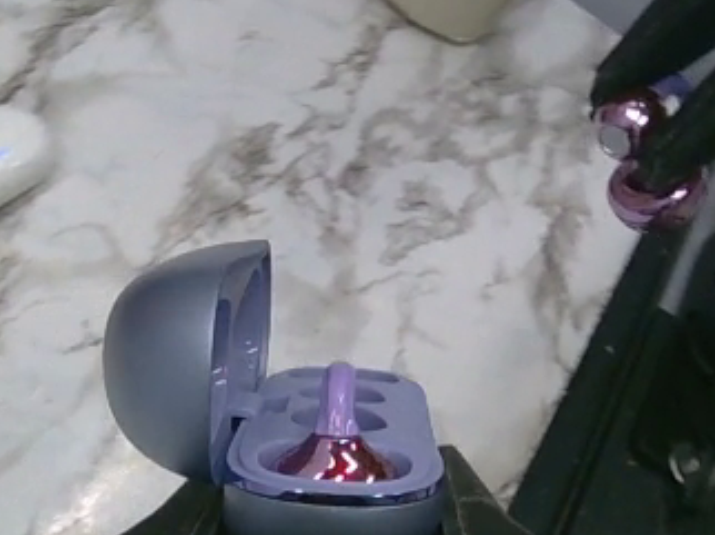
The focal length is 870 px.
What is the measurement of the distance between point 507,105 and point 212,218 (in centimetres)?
23.3

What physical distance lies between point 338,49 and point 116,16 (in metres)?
0.13

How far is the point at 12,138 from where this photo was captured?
386 mm

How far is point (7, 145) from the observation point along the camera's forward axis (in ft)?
1.26

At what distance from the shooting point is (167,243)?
41.4 centimetres

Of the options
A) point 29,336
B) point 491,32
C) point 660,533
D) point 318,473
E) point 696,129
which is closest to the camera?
point 318,473

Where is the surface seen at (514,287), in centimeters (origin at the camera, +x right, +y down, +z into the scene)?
(8.6, 1.2, 47.8)

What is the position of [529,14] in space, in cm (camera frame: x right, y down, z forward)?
(12.4, -18.1, 64.4)

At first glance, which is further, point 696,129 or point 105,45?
point 105,45

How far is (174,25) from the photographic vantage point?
50.1cm

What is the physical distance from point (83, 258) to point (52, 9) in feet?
0.52

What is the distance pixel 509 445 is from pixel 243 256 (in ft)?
1.02

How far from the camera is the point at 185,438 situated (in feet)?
0.35

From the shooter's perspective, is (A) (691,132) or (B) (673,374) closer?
(A) (691,132)

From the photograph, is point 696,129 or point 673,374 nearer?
point 696,129

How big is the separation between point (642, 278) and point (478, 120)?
0.14 meters

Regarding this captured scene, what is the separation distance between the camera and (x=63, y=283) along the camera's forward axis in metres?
0.38

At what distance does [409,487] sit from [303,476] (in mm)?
13

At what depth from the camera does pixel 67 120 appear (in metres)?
0.43

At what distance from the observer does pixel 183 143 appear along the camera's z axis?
453 mm

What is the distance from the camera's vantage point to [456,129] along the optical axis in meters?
0.54

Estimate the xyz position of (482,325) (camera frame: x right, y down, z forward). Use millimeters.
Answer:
(66, 31, 455)

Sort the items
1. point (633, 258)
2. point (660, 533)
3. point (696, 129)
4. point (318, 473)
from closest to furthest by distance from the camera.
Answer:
point (318, 473), point (696, 129), point (660, 533), point (633, 258)
